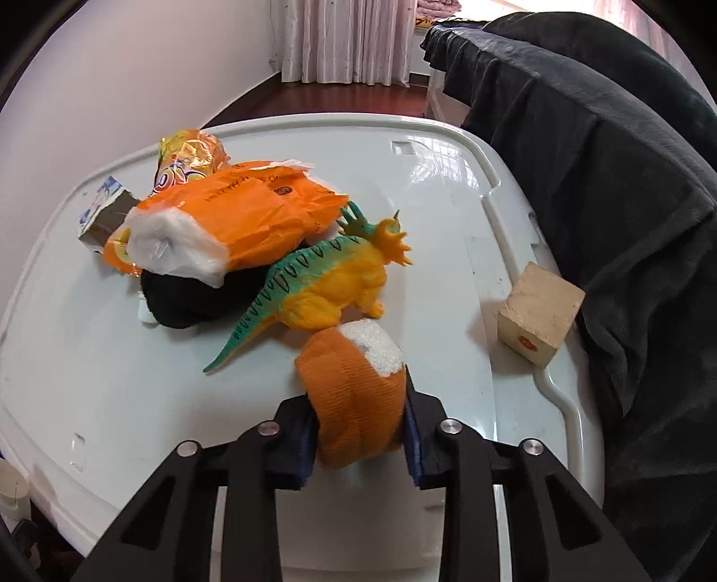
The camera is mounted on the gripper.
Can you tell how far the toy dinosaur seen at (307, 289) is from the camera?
I'd say 0.107 metres.
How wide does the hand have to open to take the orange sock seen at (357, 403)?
I'd say 0.033 metres.
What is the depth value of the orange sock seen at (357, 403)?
Around 0.087 metres.
